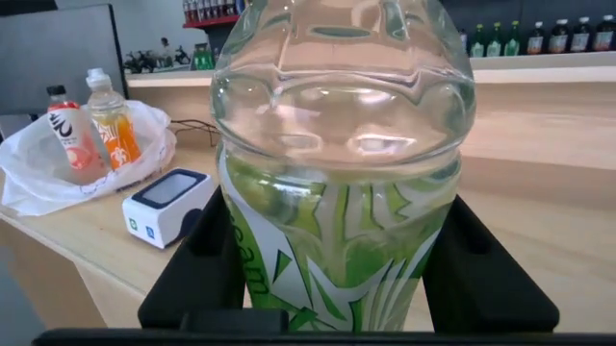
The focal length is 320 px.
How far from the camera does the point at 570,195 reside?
41.1 centimetres

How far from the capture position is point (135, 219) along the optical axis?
44.5 centimetres

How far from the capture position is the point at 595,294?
0.928 ft

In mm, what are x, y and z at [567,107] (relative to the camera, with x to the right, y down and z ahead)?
(367, -90, 448)

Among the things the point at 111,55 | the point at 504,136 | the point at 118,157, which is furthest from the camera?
the point at 111,55

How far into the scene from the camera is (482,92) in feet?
1.65

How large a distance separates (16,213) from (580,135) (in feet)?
3.16

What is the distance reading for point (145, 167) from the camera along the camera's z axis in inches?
25.72

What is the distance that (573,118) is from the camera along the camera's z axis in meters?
0.45

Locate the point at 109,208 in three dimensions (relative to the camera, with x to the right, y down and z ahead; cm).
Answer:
(-36.5, 6.9, 57.3)

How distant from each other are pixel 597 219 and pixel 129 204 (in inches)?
23.48

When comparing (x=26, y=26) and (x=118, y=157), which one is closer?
(x=118, y=157)

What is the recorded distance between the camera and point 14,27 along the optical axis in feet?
3.31

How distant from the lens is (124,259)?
0.42 metres

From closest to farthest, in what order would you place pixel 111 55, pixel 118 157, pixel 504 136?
pixel 504 136 < pixel 118 157 < pixel 111 55

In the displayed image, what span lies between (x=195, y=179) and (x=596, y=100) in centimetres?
57.6

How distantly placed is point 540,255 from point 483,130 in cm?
25.5

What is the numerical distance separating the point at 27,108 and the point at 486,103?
139.0cm

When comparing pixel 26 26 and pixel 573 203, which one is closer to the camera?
pixel 573 203

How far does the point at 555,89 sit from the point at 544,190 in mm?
147

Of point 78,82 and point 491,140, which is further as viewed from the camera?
point 78,82

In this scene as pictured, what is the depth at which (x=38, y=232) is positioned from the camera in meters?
0.53

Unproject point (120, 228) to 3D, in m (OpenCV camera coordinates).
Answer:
(-0.300, 0.093, 0.500)
